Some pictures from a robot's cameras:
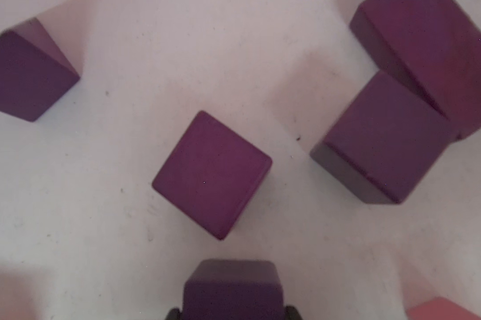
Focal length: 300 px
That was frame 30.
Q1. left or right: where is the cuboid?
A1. right

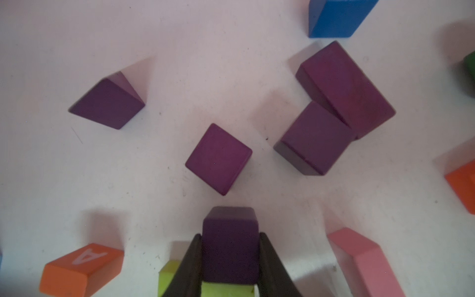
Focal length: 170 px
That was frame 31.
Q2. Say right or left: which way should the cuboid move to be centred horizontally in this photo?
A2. left

